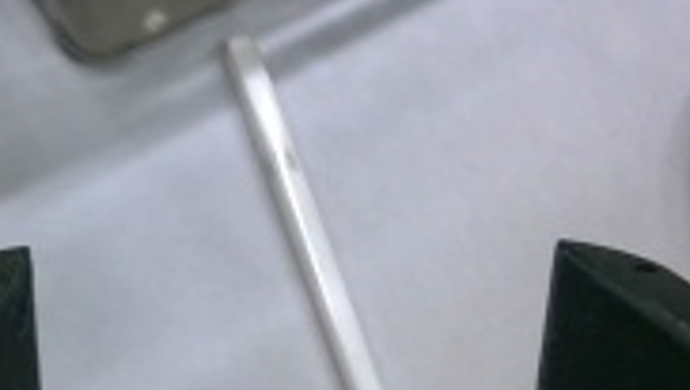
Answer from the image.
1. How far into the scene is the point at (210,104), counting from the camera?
194 mm.
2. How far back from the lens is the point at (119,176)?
180 mm.
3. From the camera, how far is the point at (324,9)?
214 mm.
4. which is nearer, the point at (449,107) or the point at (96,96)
The point at (96,96).
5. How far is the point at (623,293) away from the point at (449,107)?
128 mm.
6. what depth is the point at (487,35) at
227 mm.
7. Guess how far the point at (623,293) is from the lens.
91 mm.
